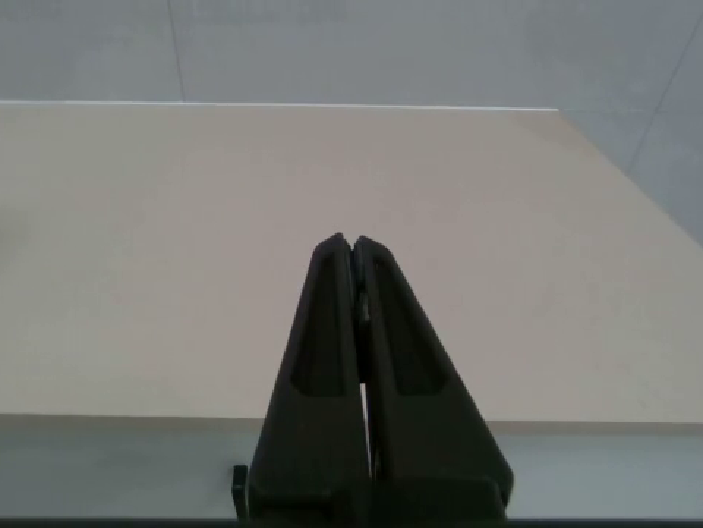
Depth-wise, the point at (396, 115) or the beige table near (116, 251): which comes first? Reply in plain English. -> Between the point at (396, 115) and the beige table near (116, 251), the one that comes first in depth is the beige table near (116, 251).
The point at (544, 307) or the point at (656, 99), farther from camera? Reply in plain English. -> Comparing the point at (544, 307) with the point at (656, 99), the object at greater depth is the point at (656, 99).
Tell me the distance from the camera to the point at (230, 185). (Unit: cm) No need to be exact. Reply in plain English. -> From the lens, the point at (230, 185) is about 54 cm away.
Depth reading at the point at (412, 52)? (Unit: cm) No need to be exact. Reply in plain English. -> In camera coordinates, the point at (412, 52) has a depth of 73 cm.
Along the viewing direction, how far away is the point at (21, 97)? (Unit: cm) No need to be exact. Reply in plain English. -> Measured from the camera, the point at (21, 97) is 74 cm away.
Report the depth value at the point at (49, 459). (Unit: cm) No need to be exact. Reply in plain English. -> Looking through the camera, the point at (49, 459) is about 36 cm away.
